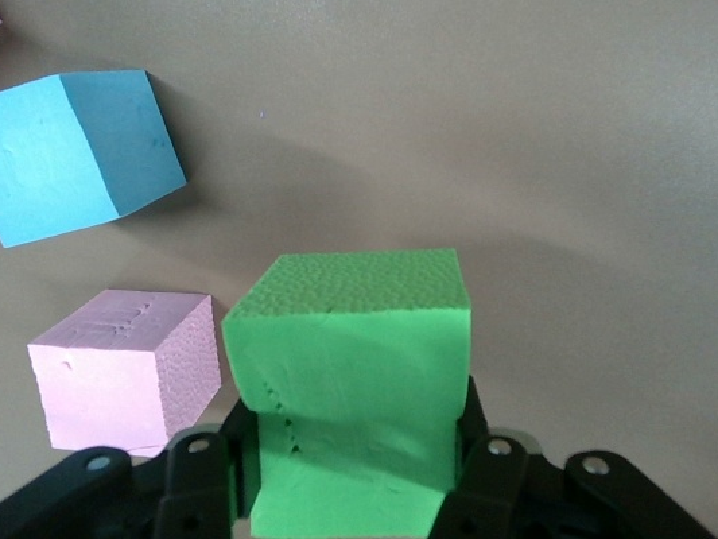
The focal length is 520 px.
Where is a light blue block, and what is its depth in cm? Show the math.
Position in the image: (65, 154)
Endpoints: (42, 79), (90, 225)
Apparent size = √((90 − 42)² + (225 − 79)²) = 154 px
Physical size ≈ 6.0 cm
Distance = focal length × physical size ÷ apparent size = 520 × 6.0 ÷ 154 = 20.3 cm
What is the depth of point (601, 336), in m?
0.272
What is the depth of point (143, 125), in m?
0.243
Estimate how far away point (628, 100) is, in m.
0.235
